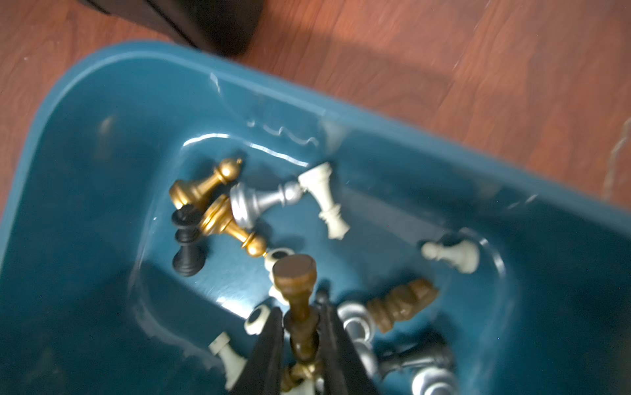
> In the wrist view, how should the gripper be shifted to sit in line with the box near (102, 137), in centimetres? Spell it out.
Left ten centimetres; up six centimetres.
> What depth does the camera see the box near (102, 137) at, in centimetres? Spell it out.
Ten centimetres.
